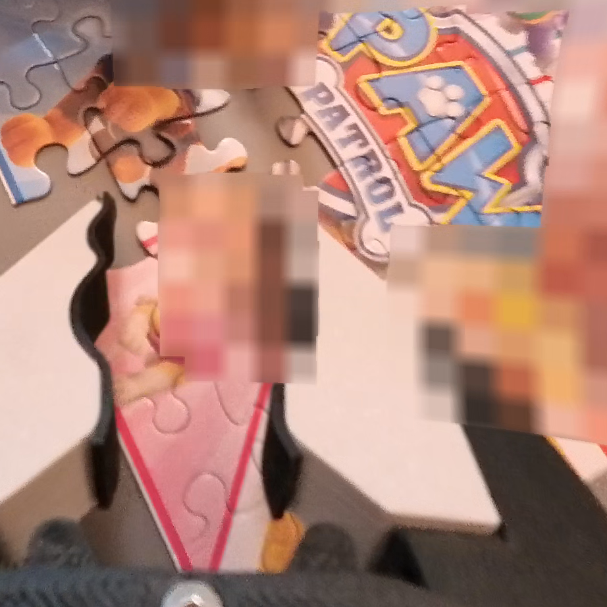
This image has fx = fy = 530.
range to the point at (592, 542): 7 cm
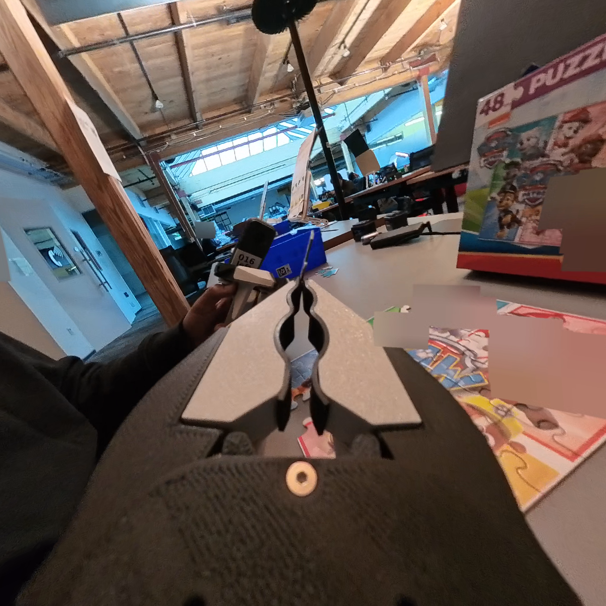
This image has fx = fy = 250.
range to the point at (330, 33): 429 cm
